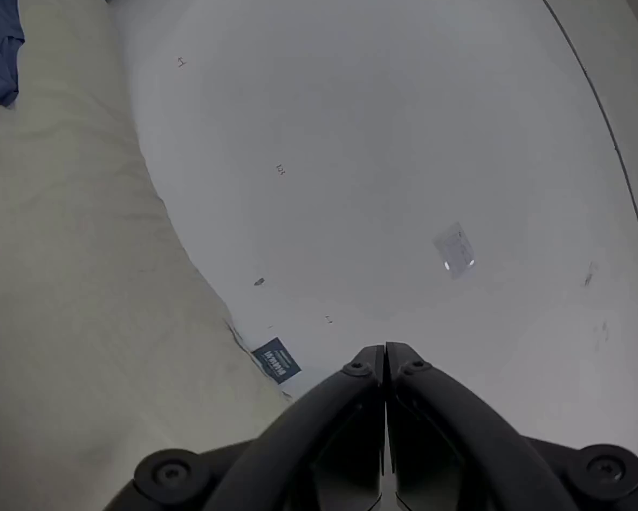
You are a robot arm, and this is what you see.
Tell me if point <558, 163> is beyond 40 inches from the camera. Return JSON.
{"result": true}
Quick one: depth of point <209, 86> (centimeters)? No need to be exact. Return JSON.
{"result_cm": 110}
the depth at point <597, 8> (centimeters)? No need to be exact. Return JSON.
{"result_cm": 99}
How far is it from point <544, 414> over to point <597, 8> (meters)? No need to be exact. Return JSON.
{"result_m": 2.89}
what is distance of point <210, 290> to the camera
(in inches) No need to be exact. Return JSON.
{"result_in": 43}
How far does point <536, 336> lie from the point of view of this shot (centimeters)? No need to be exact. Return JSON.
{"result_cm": 136}
